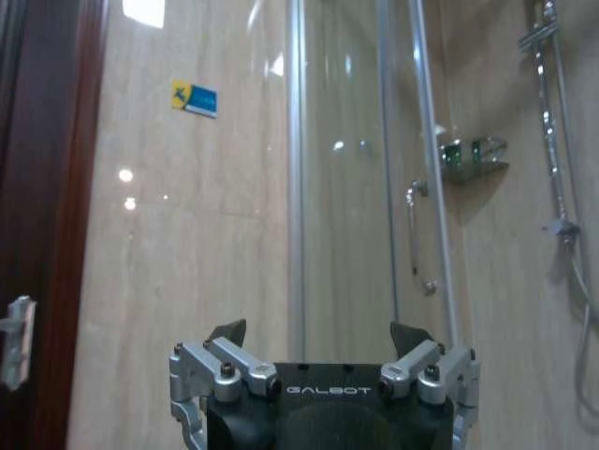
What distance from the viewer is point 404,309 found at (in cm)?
55.6

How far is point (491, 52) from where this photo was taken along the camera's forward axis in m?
1.281

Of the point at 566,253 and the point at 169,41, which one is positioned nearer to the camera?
the point at 169,41

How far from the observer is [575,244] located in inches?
38.71

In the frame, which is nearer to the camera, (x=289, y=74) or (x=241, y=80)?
(x=241, y=80)

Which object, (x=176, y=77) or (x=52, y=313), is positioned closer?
(x=52, y=313)

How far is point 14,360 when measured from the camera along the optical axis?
652 mm

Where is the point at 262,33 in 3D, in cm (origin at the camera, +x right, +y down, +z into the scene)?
(-13.7, -46.8, 98.1)

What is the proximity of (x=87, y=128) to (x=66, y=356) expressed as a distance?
0.373 meters

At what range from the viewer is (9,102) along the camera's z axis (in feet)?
2.382

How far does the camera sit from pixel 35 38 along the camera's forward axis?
0.768 meters

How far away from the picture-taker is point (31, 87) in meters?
0.748

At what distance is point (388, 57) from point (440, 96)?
2.904ft

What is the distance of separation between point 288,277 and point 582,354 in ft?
3.047

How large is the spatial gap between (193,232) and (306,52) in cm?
57.9

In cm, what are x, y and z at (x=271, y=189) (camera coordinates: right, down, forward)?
(-9.8, -8.4, 90.8)

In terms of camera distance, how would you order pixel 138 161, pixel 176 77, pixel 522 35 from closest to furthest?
pixel 138 161, pixel 176 77, pixel 522 35

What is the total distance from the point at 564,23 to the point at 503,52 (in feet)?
0.666

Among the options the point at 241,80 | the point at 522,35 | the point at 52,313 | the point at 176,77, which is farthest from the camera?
the point at 522,35

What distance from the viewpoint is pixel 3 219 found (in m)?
0.687

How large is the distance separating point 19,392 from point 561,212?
152.5 cm

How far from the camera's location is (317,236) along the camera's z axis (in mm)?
920

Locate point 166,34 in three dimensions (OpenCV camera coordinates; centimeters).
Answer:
(-38.0, -39.5, 83.0)
